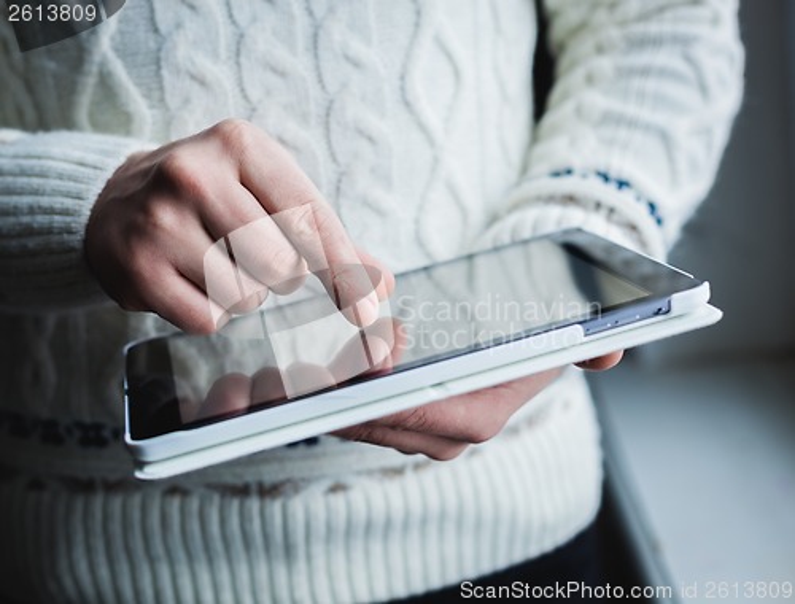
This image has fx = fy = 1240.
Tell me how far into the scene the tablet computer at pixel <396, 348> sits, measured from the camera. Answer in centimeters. 45.5 centimeters
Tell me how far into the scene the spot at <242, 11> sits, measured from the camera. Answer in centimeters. 52.0 centimeters
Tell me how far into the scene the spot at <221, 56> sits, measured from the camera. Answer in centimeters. 52.2 centimeters
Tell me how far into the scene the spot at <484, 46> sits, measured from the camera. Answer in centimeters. 57.8 centimeters
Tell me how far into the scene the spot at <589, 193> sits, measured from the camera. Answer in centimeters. 55.9 centimeters
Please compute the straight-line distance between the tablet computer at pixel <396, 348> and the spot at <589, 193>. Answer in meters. 0.151 meters
